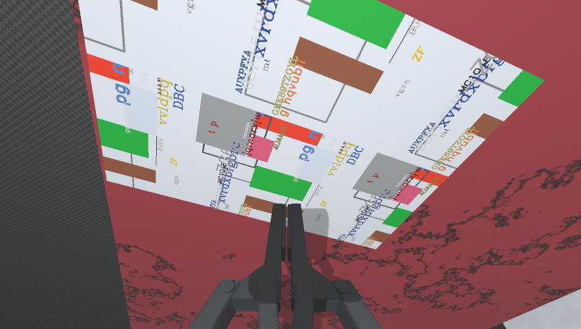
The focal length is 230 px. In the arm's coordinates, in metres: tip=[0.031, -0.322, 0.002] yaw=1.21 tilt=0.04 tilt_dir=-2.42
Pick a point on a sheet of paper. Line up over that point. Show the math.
Sheet of paper: at (291, 106)
Where the gripper would land: (290, 143)
Offset right in the picture ≈ 0.001 m
Offset up in the picture ≈ 0.032 m
Picture right, in the arm's axes = (cos(yaw), sin(yaw)) = (cos(1.21), sin(1.21)) = (0.353, 0.936)
Picture up, in the arm's axes = (-sin(yaw), cos(yaw)) = (-0.936, 0.353)
Move = offset right × picture right + offset up × picture up = 0.001 × (0.353, 0.936) + 0.032 × (-0.936, 0.353) = (-0.030, 0.012) m
Target = tip + move = (0.031, -0.322) + (-0.030, 0.012) = (0.001, -0.310) m
Distance to move = √((-0.030)² + 0.012²) = 0.032 m
Lined up before moving (within 0.02 m)? 0.032 ≥ 0.02, so no
